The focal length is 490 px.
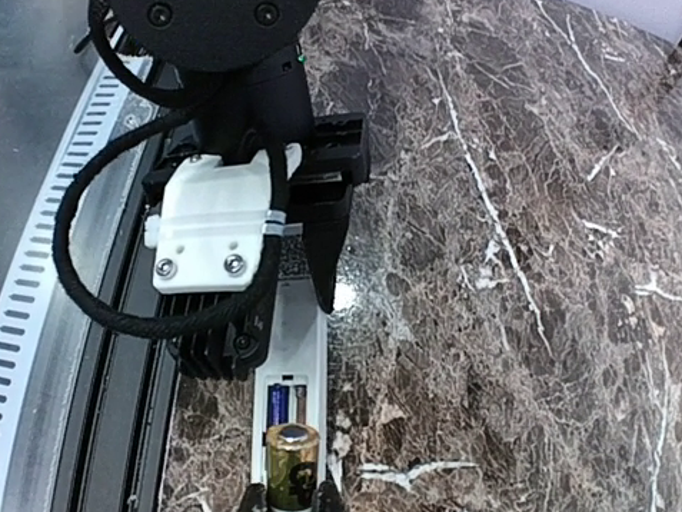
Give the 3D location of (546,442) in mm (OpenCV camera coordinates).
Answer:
(136, 119, 285)

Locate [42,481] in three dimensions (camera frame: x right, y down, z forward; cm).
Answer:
(-16.0, 12.5, 21.3)

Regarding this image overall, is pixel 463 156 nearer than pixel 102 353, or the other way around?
pixel 102 353

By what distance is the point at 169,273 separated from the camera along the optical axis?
159 mm

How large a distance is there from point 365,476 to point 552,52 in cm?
50.6

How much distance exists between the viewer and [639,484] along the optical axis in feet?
0.92

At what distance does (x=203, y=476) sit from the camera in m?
0.24

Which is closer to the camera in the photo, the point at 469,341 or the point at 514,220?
the point at 469,341

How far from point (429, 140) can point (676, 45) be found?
621mm

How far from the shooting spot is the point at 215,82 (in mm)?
180

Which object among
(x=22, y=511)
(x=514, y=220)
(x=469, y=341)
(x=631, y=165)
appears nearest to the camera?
(x=22, y=511)

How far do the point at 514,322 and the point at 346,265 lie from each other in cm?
12.3

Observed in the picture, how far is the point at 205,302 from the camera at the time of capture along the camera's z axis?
0.518ft

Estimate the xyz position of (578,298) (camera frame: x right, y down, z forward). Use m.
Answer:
(0.182, 0.032, 0.345)

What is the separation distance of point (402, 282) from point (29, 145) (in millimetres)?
297

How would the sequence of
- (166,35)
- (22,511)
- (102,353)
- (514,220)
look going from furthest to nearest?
(514,220)
(102,353)
(22,511)
(166,35)

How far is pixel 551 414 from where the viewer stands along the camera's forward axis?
29.5 centimetres

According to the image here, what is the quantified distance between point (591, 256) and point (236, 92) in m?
0.31

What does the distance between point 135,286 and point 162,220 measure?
13.5 centimetres

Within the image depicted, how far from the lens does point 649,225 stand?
0.40m

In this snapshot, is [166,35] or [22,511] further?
[22,511]

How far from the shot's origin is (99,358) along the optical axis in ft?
0.85

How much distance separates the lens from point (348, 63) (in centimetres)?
42.4
